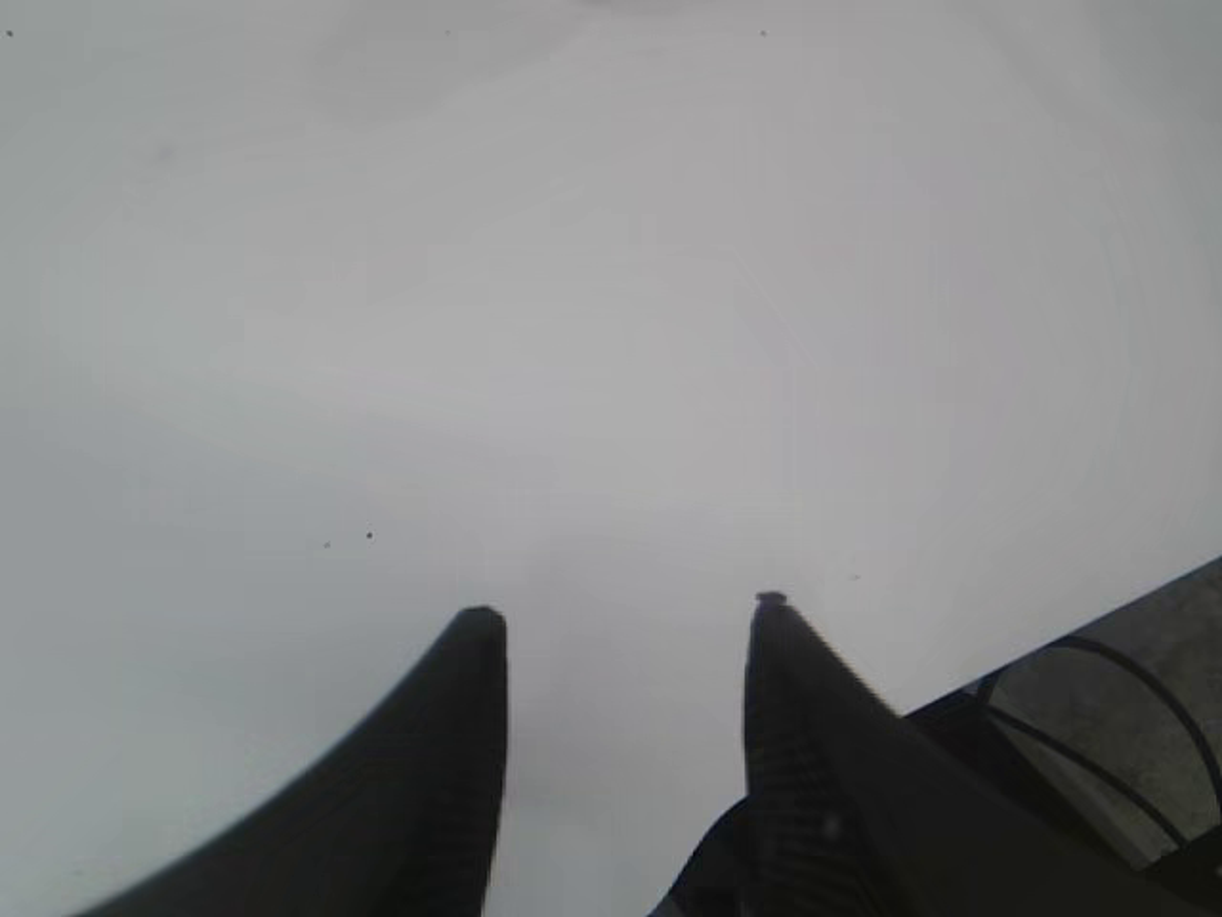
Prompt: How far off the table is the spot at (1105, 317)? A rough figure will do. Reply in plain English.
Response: Its height is 0 cm.

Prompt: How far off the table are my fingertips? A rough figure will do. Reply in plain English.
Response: I'd estimate 19 cm.

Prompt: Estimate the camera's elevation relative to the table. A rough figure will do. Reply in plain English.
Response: It's 30 cm up.

